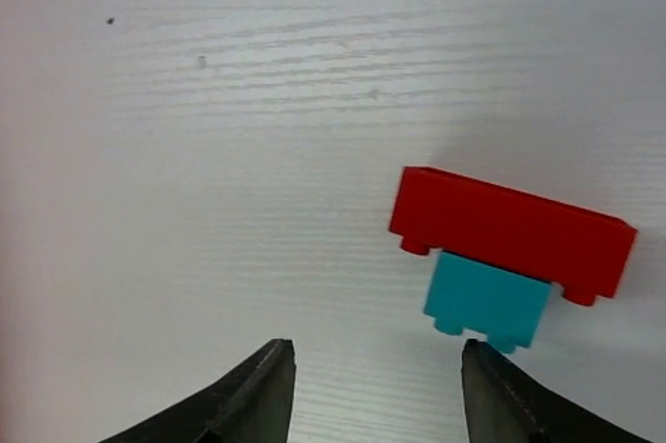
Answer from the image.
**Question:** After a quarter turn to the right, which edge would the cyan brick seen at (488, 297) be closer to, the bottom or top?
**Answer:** bottom

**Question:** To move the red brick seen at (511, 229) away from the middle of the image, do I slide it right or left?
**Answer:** right

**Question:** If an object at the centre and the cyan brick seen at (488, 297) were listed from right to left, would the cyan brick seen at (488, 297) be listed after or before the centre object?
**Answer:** before

